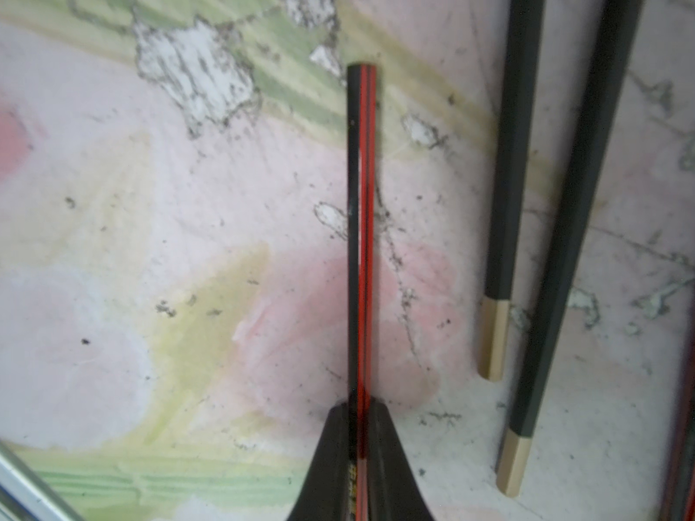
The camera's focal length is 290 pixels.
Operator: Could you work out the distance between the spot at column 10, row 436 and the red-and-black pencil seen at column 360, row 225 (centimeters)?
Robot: 13.8 cm
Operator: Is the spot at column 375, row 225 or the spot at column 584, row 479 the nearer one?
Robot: The spot at column 375, row 225
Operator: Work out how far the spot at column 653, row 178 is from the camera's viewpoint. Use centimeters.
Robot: 7.4 cm
